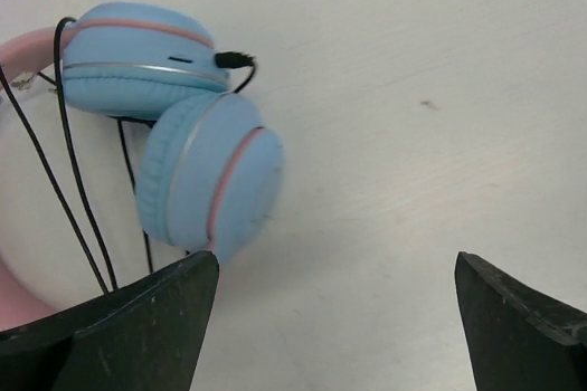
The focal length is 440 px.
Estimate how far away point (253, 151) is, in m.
0.22
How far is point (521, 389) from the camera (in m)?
0.09
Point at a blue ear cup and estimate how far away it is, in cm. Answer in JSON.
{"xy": [125, 70], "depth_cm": 21.2}
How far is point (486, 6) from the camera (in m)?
0.30
